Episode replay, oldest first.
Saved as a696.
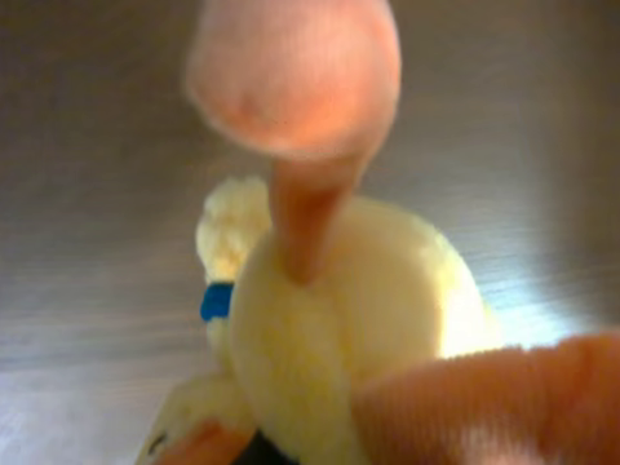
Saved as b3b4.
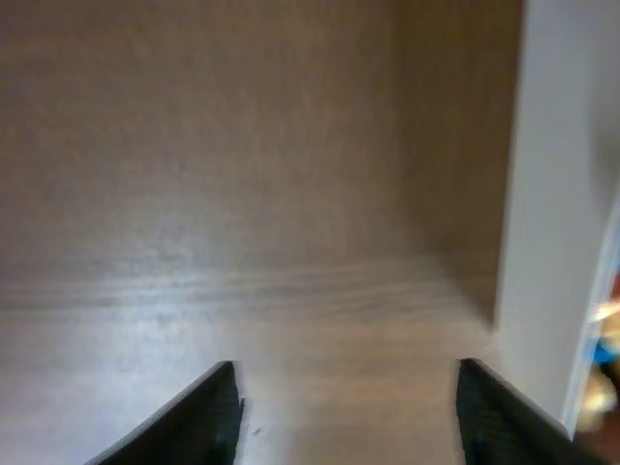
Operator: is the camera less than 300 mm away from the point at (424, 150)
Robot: yes
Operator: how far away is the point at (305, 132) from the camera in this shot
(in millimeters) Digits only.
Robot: 201
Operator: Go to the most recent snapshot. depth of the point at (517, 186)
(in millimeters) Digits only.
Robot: 181
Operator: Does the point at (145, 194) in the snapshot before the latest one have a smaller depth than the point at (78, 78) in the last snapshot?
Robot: yes
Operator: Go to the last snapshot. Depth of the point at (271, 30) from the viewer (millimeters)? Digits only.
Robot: 182
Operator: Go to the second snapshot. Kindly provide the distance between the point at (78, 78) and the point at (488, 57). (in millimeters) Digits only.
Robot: 187
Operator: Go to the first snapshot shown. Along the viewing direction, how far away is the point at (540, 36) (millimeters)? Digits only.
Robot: 170
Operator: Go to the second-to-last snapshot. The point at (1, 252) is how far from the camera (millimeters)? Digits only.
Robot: 171
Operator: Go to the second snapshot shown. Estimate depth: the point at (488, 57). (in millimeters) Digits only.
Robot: 172
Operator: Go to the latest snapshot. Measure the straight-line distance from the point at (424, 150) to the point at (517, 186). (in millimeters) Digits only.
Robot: 46
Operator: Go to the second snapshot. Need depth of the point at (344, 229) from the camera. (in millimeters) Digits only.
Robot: 222
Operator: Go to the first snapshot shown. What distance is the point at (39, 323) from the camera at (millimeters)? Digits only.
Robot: 181
